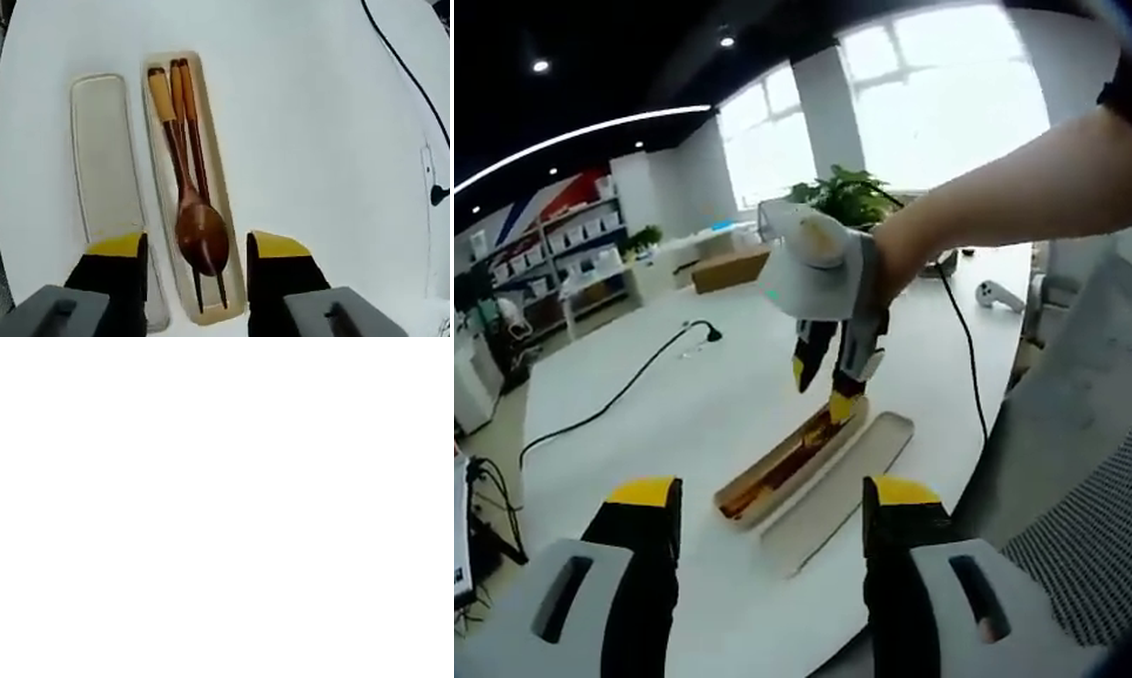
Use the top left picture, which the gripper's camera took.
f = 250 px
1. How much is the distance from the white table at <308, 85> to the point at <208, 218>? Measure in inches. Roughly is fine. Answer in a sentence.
The Euclidean distance from the white table at <308, 85> to the point at <208, 218> measures 7 inches.
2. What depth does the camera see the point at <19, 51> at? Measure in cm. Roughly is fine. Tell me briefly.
The point at <19, 51> is at a depth of 17 centimetres.
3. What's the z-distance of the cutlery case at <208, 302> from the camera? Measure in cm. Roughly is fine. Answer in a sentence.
The estimated depth of the cutlery case at <208, 302> from the camera is 20 centimetres.
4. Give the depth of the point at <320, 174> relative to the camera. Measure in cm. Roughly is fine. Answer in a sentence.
The camera is separated from the point at <320, 174> by 25 centimetres.
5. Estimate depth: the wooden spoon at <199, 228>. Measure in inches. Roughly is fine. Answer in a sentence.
From the lens, the wooden spoon at <199, 228> is about 7 inches away.
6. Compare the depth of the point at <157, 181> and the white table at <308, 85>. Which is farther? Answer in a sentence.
Of the two, the point at <157, 181> and the white table at <308, 85>, the farther is the white table at <308, 85>.
